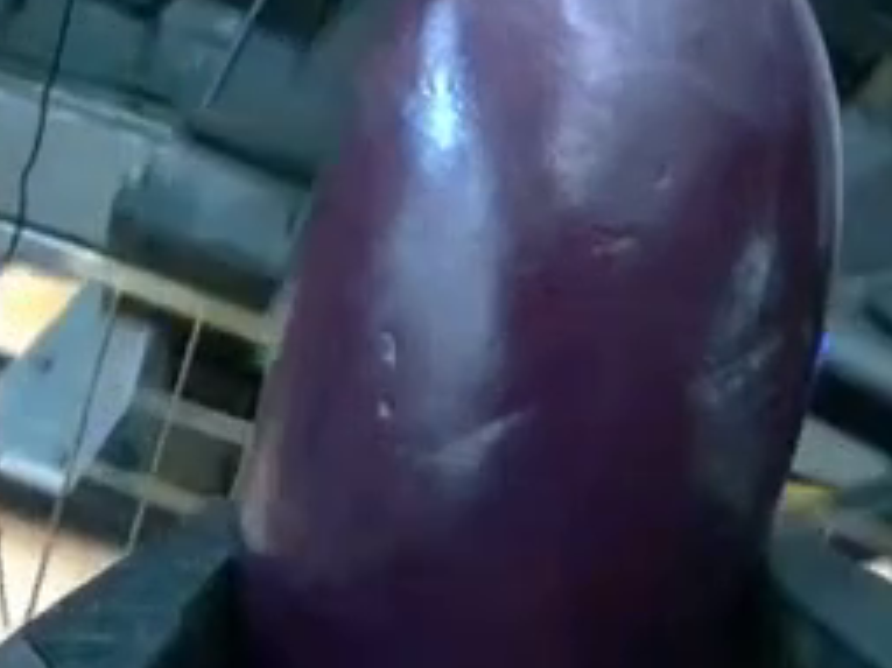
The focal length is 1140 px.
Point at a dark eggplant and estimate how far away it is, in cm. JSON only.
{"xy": [543, 368], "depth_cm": 7.2}
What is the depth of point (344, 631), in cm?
7.9
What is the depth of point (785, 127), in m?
0.074
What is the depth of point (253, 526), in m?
0.086
